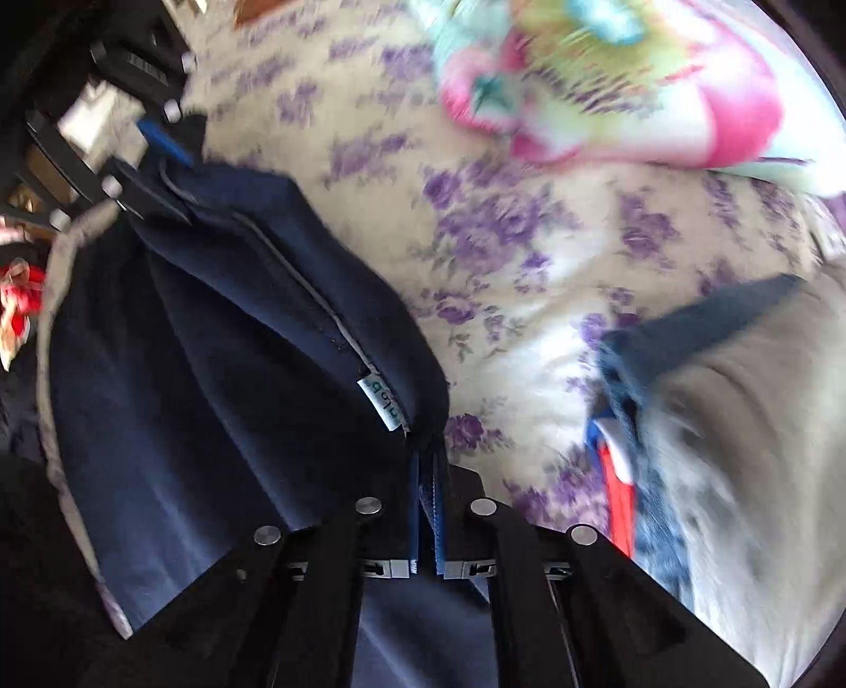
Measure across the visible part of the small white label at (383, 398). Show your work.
Physical size ≈ 2.1 cm
Endpoints: (367, 375), (401, 425)
Size in the image = √((401 − 367)² + (425 − 375)²) = 60 px
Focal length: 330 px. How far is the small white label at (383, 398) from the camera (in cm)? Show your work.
Distance from the camera = focal length × physical size / size in the image = 330 × 2.1 / 60 = 11.6 cm
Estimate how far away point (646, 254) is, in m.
0.134
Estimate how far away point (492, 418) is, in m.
0.134
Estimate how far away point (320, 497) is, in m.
0.119
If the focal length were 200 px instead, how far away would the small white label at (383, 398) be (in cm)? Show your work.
Distance from the camera = focal length × physical size / size in the image = 200 × 2.1 / 60 = 7.0 cm
